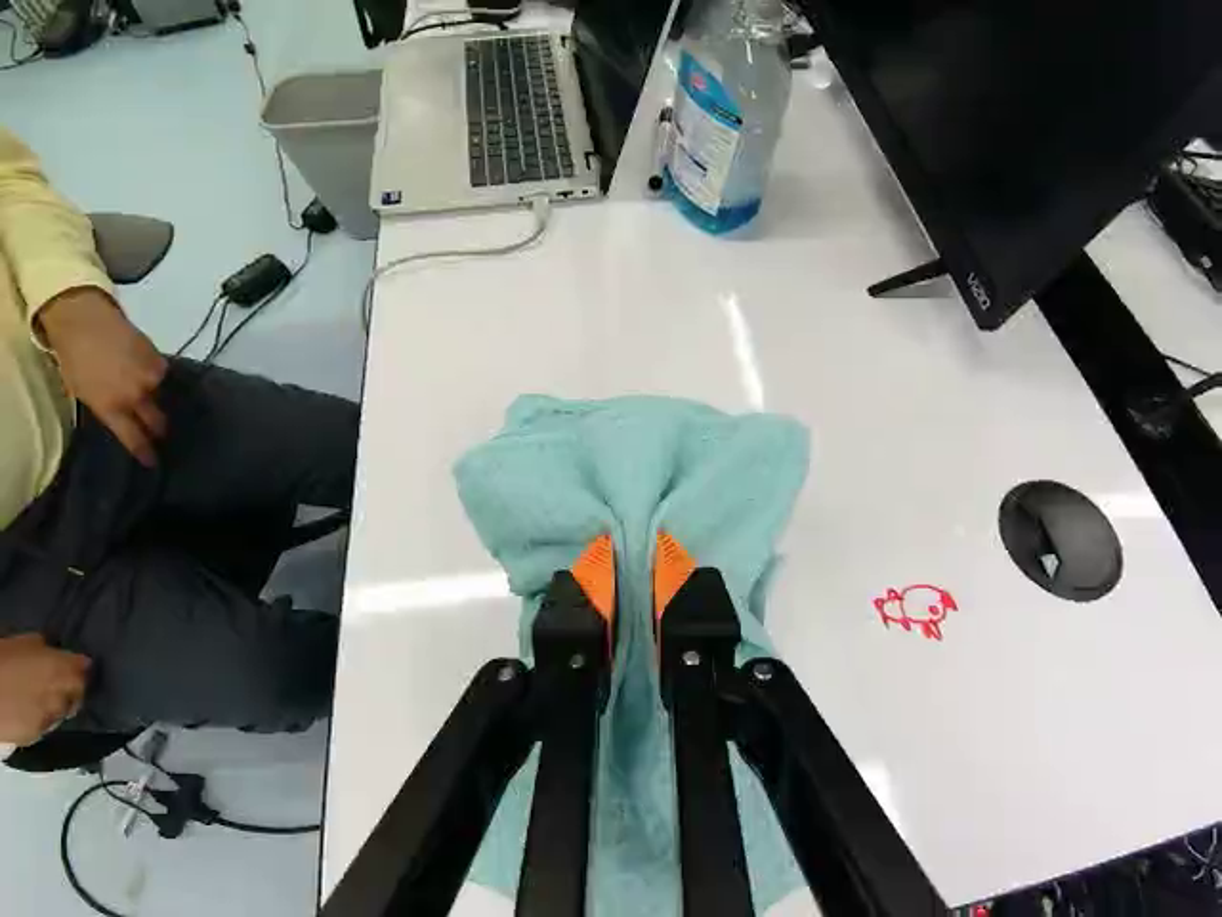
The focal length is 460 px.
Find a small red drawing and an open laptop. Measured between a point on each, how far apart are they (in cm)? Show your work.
Small red drawing: pixel (917, 612), depth ≈ 30.1 cm
Open laptop: pixel (512, 111), depth ≈ 49.1 cm
Difference in the image plane ≈ 58.1 cm
Depth difference = 49.1 − 30.1 = 19.0 cm
Straight-line distance = √(difference in the image plane² + depth difference²) = √(58.1² + 19.0²) = 61.1 cm
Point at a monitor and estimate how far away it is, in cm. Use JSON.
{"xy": [1011, 136], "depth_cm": 30.3}
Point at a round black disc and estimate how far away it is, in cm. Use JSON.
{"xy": [1058, 541], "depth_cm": 32.2}
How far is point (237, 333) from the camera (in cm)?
134.7
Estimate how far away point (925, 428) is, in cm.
35.8
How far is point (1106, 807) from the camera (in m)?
0.257
